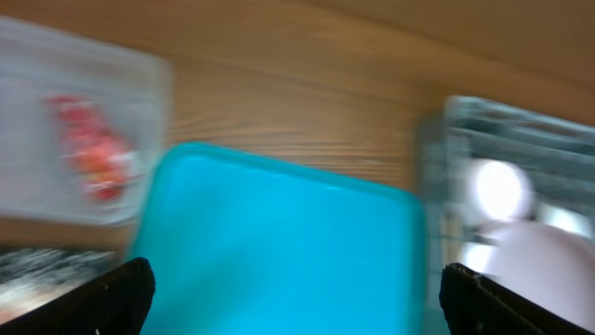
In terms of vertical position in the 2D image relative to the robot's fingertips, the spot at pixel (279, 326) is further down.
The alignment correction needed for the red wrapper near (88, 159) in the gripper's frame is 0.257 m to the left and 0.080 m down.
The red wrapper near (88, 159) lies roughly 0.376 m from the fingertips.
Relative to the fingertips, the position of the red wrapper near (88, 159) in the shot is higher.
